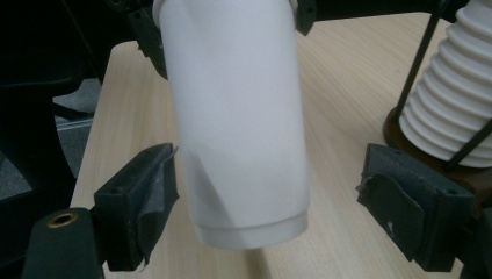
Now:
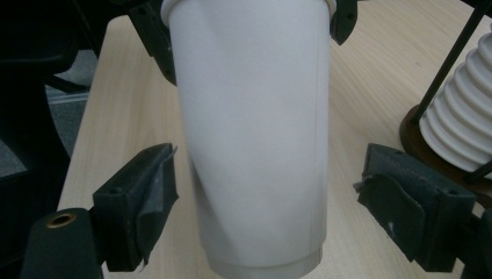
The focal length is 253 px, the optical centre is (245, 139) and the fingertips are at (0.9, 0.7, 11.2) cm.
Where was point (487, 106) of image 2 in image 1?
[454, 99]
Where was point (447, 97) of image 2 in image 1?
[419, 95]
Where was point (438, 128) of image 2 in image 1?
[415, 124]
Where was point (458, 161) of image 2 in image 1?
[436, 151]
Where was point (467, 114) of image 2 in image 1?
[438, 108]
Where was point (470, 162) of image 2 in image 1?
[446, 151]
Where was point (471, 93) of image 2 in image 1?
[438, 90]
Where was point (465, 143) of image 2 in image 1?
[441, 135]
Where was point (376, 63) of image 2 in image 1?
[358, 72]
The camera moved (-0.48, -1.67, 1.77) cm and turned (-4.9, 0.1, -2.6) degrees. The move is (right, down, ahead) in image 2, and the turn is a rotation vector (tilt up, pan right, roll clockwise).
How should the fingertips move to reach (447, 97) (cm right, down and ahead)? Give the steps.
In image 1: (419, 95)
Lens distortion: small
With the camera's turn undone = (419, 95) rotated by (4.9, -0.1, 2.6) degrees = (424, 81)
Shift in x = 424 - 447 = -23 px
Pixels from centre = 424 - 245 = 179 px
Depth = (focal length × move right - pixels from centre × move ahead) / shift = (253 × (-0.48) - 179 × 1.77) / (-23) = (-121.44 - 316.83) / (-23) = -438.27 / (-23) = 19.1 cm
Right of the camera = (x - centre x) × depth / focal length = (447 - 245) × 19.1 / 253 = 15.2 cm
Down from the camera = (y - centre y) × depth / focal length = (97 - 139) × 19.1 / 253 = -3.2 cm
Offset = (right, down, depth) - fingertips = (15.2, -3.2, 19.1) - (0.9, 0.7, 11.2) = (14.3, -3.9, 7.9) cm
Between the fingers? no
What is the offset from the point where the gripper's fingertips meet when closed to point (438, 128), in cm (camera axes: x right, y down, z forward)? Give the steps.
In image 1: (415, 124)
Lens distortion: small
With the camera's turn undone = (415, 124) rotated by (4.9, -0.1, 2.6) degrees = (417, 110)
Shift in x = 417 - 438 = -21 px
Pixels from centre = 417 - 245 = 172 px
Depth = (focal length × move right - pixels from centre × move ahead) / shift = (253 × (-0.48) - 172 × 1.77) / (-21) = (-121.44 - 304.44) / (-21) = -425.88 / (-21) = 20.3 cm
Right of the camera = (x - centre x) × depth / focal length = (438 - 245) × 20.3 / 253 = 15.5 cm
Down from the camera = (y - centre y) × depth / focal length = (128 - 139) × 20.3 / 253 = -0.9 cm
Offset = (right, down, depth) - fingertips = (15.5, -0.9, 20.3) - (0.9, 0.7, 11.2) = (14.6, -1.6, 9.1) cm
Between the fingers? no
